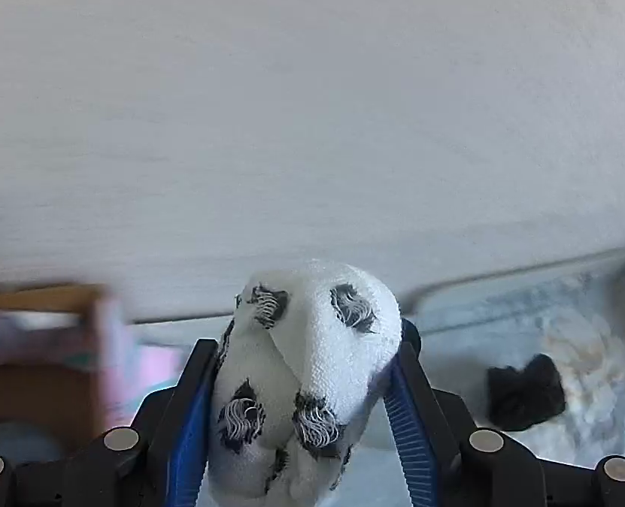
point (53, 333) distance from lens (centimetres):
25.2
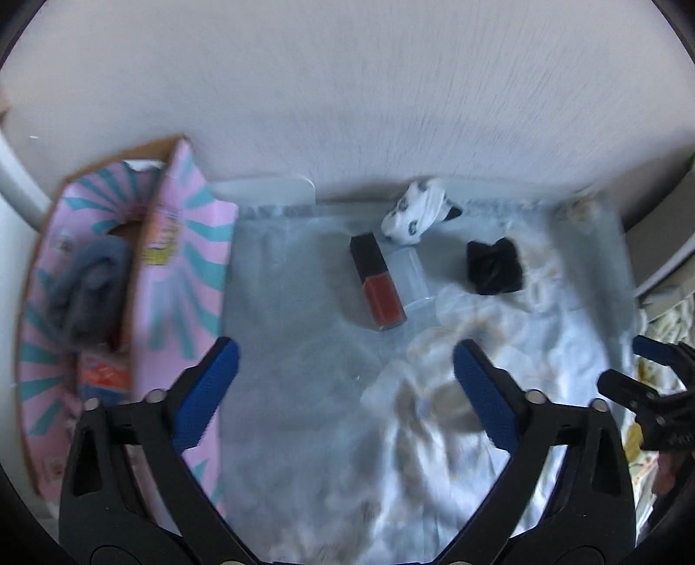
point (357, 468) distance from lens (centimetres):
19.6
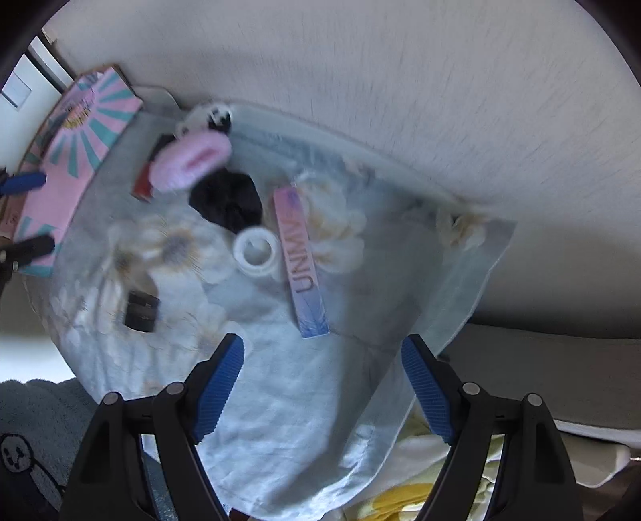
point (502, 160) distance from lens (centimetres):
12.0
